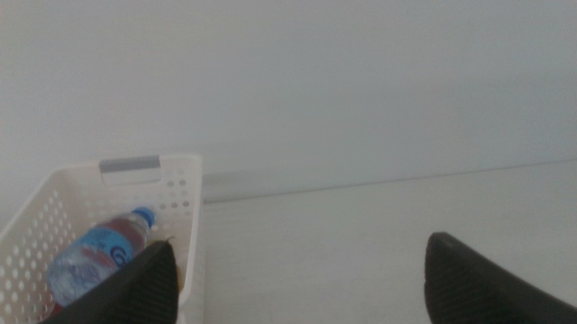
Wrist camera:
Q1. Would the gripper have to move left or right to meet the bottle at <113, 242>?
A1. It's left for the bottle at <113, 242>.

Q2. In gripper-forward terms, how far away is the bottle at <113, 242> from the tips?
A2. The bottle at <113, 242> is 0.265 m ahead.

